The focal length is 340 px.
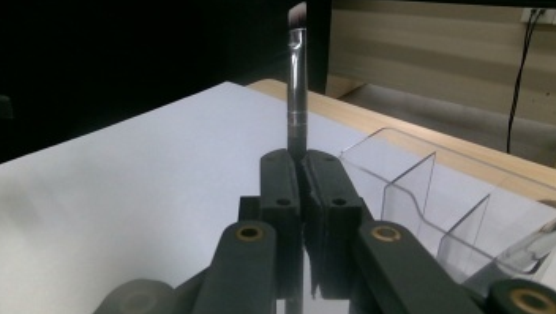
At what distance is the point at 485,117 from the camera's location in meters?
1.548

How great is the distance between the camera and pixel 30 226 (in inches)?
14.10

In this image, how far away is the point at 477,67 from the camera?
133.6cm

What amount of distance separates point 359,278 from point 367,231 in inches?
0.45

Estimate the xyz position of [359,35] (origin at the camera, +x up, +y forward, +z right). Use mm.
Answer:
(578, 1641, 385)

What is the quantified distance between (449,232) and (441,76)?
1.433 m

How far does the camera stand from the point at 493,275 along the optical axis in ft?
0.607

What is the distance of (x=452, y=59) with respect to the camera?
1390 mm

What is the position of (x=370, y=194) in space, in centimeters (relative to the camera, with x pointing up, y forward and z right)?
(-2.6, 23.6, 6.3)

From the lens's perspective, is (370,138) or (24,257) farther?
(24,257)

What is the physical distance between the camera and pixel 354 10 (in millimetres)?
1600

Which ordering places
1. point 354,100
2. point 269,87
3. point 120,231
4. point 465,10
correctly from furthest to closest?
1. point 354,100
2. point 465,10
3. point 269,87
4. point 120,231

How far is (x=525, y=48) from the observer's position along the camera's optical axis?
1162 mm

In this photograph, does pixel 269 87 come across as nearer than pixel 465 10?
Yes

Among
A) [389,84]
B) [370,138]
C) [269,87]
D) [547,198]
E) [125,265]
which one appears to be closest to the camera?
[547,198]

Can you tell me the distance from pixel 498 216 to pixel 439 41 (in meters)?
1.361

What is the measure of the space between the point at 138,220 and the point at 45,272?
92 mm

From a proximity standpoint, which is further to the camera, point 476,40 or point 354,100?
point 354,100

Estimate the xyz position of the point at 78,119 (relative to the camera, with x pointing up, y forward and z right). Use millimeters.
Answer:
(91, 801, -477)

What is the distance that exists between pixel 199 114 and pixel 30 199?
10.42 inches

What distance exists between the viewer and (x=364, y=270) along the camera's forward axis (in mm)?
68

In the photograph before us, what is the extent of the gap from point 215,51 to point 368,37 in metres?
0.879

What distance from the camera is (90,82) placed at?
0.794m
